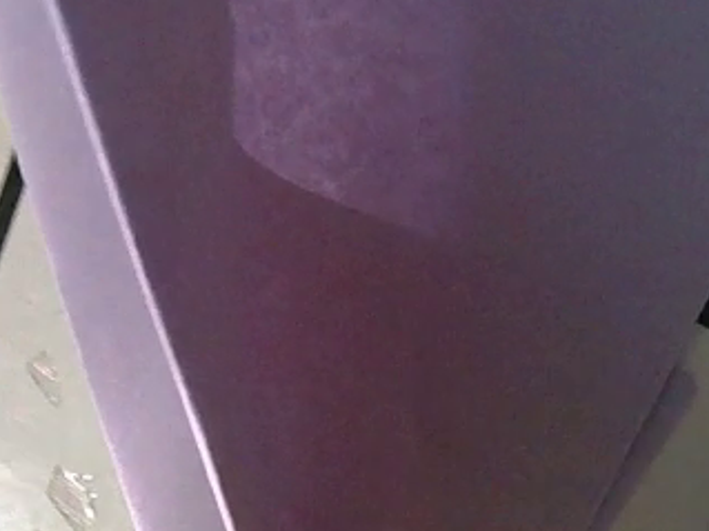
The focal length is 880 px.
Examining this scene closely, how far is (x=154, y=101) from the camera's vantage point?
0.101 metres

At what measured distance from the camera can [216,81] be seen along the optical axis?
9.9 centimetres

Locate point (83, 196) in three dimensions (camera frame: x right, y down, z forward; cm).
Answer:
(-3.4, -0.9, 10.8)

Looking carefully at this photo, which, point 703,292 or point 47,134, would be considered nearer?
point 703,292

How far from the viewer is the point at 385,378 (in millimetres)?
96

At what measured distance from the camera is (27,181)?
0.114 meters

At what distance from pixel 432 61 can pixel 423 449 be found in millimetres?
41

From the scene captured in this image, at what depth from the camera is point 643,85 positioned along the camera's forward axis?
0.085 meters

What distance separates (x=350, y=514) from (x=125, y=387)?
0.108ft

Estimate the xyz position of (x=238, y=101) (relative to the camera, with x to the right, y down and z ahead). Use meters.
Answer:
(-0.013, -0.018, 0.098)

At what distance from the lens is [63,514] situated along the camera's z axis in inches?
4.63

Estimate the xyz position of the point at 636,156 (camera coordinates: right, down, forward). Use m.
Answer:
(0.026, -0.010, 0.086)

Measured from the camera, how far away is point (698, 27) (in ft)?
0.272

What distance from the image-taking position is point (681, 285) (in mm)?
85

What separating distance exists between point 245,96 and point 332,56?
1.1 centimetres

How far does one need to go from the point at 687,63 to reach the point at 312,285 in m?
0.043

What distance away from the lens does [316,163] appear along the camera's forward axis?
96mm

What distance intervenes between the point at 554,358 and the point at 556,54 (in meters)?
0.030
